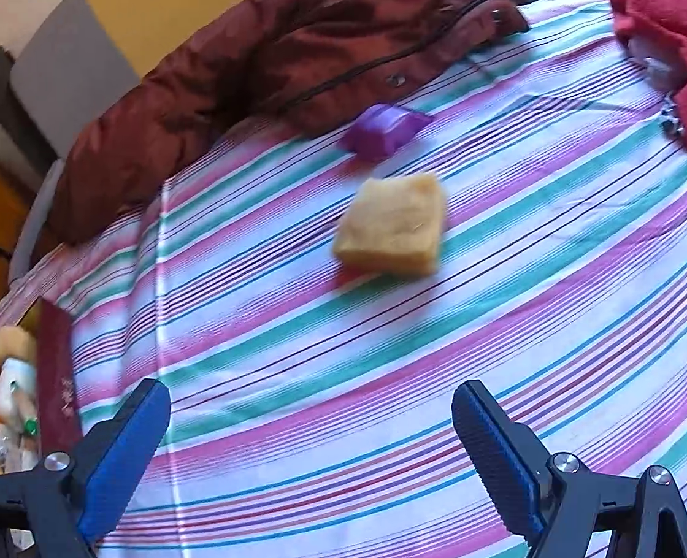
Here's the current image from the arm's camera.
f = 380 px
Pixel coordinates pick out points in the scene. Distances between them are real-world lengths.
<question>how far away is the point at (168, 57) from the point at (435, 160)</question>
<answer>about 30.4 centimetres</answer>
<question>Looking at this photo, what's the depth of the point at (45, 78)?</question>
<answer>about 68.0 centimetres</answer>
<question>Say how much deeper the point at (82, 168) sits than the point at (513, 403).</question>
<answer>about 14.8 centimetres</answer>
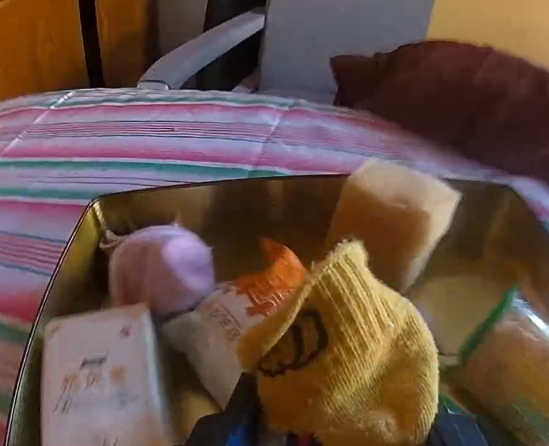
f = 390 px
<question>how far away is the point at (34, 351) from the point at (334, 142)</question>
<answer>about 29.8 centimetres</answer>
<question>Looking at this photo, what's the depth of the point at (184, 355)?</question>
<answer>about 16.5 centimetres</answer>
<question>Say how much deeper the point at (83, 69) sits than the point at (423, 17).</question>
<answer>about 20.7 centimetres</answer>
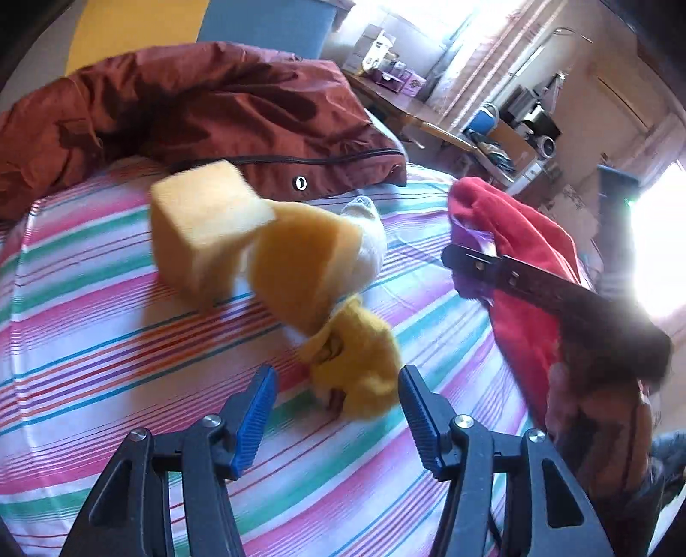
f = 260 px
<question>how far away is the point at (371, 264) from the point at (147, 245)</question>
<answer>about 16.7 centimetres</answer>
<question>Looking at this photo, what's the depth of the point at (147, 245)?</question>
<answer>about 15.5 centimetres</answer>
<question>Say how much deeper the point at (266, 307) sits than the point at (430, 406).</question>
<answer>about 9.3 centimetres</answer>
